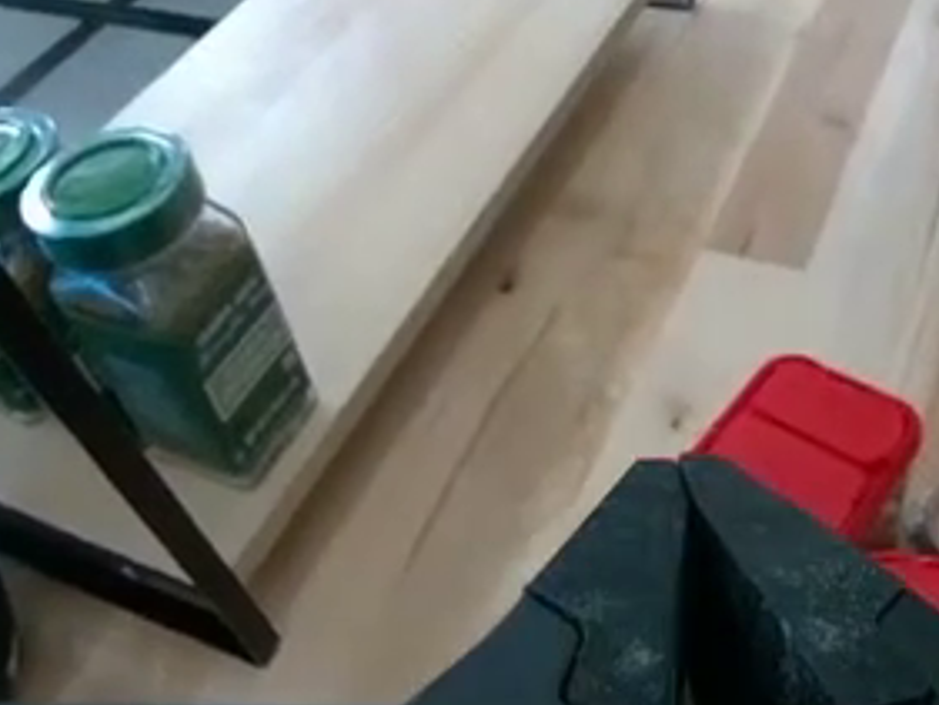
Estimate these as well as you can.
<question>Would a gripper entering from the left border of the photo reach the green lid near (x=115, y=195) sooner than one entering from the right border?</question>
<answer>yes</answer>
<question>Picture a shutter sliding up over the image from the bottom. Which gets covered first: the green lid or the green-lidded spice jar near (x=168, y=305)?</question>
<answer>the green-lidded spice jar</answer>
